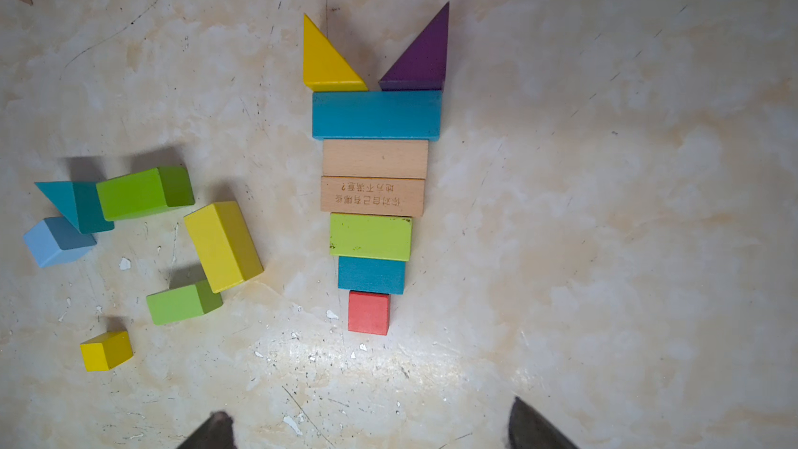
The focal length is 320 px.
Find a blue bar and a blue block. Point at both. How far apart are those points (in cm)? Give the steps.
Blue bar: at (374, 276), depth: about 23.6 cm
Blue block: at (349, 114), depth: about 22.2 cm
Gap across the image: about 10.7 cm
Depth gap = 23.6 - 22.2 = 1.4 cm
Straight-line distance = sqrt(gap across the image^2 + depth gap^2) = sqrt(10.7^2 + 1.4^2) = 10.8 cm
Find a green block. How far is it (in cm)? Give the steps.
Pixel: (362, 236)
Edge pixels: (330, 234), (410, 239)
Apparent size = sqrt((410 - 330)^2 + (239 - 234)^2) = 80 px
Real size: about 5.9 cm
Distance from the camera = focal length * real size / apparent size = 320 * 5.9 / 80 = 23.6 cm
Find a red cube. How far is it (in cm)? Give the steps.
Pixel: (368, 306)
Edge pixels: (348, 311), (389, 315)
Apparent size = sqrt((389 - 348)^2 + (315 - 311)^2) = 41 px
Real size: about 3.1 cm
Distance from the camera = focal length * real size / apparent size = 320 * 3.1 / 41 = 24.2 cm
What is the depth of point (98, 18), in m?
0.265
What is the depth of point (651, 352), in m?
0.222
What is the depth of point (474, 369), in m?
0.247
